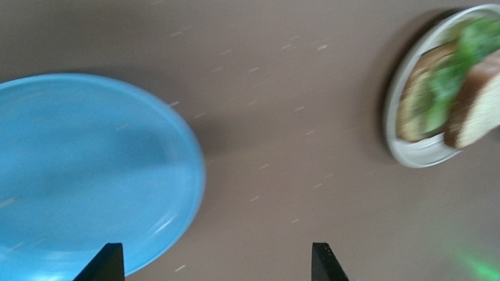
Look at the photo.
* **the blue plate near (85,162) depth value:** 0.256 meters
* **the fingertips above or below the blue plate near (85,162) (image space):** below
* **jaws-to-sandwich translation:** right by 0.229 meters, up by 0.086 meters and forward by 0.170 meters
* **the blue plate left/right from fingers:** left by 0.114 meters
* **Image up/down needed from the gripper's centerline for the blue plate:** up
